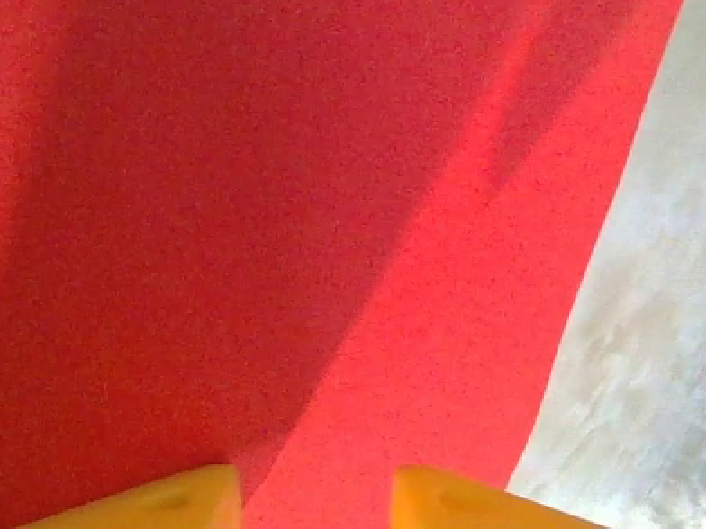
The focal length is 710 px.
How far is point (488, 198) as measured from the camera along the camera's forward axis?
0.367 ft

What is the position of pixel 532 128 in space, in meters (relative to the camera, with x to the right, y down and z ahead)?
(0.029, -0.022, 0.115)

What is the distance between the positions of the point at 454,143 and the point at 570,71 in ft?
0.100

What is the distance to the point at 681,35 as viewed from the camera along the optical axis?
0.488 ft

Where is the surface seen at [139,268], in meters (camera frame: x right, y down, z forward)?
(-0.022, 0.000, 0.071)

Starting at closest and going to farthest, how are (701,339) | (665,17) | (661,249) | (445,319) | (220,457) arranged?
(220,457), (445,319), (665,17), (661,249), (701,339)

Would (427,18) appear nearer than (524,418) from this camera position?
Yes

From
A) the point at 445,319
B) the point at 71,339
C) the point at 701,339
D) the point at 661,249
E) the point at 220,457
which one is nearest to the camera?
the point at 71,339

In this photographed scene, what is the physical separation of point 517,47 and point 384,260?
0.121 feet

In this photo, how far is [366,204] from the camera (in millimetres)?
91

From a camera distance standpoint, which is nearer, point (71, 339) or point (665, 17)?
point (71, 339)

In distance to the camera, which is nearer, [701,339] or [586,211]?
[586,211]

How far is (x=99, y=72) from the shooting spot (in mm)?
61

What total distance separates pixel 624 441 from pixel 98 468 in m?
0.187

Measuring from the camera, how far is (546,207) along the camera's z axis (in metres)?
0.127

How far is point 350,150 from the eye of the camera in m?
0.086

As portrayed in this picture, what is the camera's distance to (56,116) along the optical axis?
59 millimetres

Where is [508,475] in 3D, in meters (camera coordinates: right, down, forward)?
(0.034, 0.046, 0.160)

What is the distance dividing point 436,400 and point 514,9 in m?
0.064

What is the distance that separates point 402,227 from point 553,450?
105 mm

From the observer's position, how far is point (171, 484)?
0.272 ft

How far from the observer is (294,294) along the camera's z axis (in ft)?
0.288
